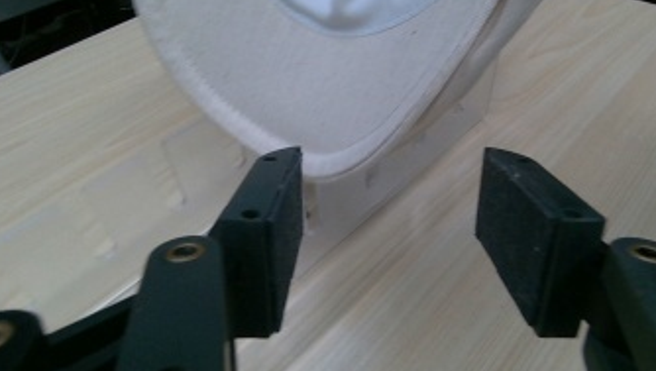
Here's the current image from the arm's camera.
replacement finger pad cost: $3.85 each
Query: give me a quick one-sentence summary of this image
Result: A wrist camera view shows two black gripper jaws open over a light wood surface, with a pale fabric-covered item and a clear plastic piece in front of them.
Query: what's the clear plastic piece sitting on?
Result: It's on the wooden surface.
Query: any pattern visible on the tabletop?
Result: Yes, it has a streaky wood grain.
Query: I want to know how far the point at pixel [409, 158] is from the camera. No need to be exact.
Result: Roughly 25 cm.
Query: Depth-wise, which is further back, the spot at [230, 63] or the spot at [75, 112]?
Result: The spot at [75, 112] is farther.
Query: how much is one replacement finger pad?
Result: $3.85
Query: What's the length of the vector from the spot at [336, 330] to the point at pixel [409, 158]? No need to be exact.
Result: Approximately 11 cm.
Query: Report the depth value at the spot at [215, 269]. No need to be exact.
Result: Its depth is about 7 cm.
